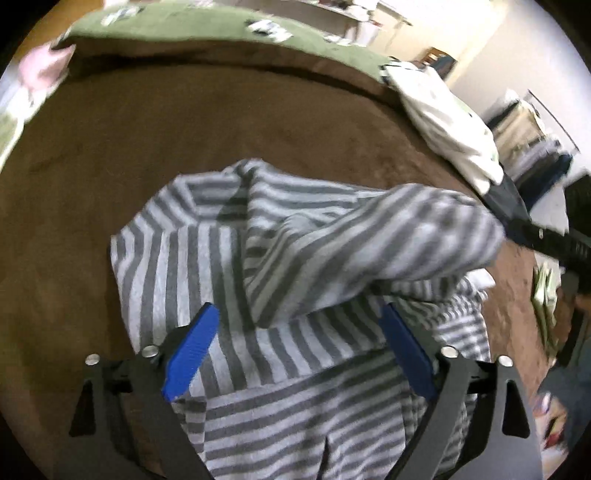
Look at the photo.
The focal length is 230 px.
Operator: whats closer to the camera the brown bed cover at column 147, row 129 or pixel column 128, row 275
Robot: Pixel column 128, row 275.
Operator: how far between pixel column 264, row 215 and the brown bed cover at column 147, row 129
A rough figure will do. Don't use digits.
Robot: Twenty-four centimetres.
Operator: How much further away from here is pixel column 264, row 215 than pixel column 180, row 400? A rough figure will do. Don't use digits.
Robot: Eight centimetres.
Operator: Give me the depth of pixel column 169, row 249. A rough figure will do. Don't use digits.
Robot: Seventeen centimetres.
Operator: How far is pixel column 157, row 181 from me, looking through this camera? A rough figure will do. Don't use digits.
Robot: Twenty-one centimetres.
Operator: Between pixel column 169, row 249 and pixel column 224, row 108, how far is it? A rough figure will do. Don't use digits.
Robot: Twenty-six centimetres.
Operator: Please estimate how far pixel column 180, row 400 lies from pixel column 157, row 181. A rough figure will do. Don't use digits.
Robot: Twenty-two centimetres.
Operator: depth check: pixel column 224, row 108 vs pixel column 360, row 242, which is farther
Robot: Pixel column 224, row 108.
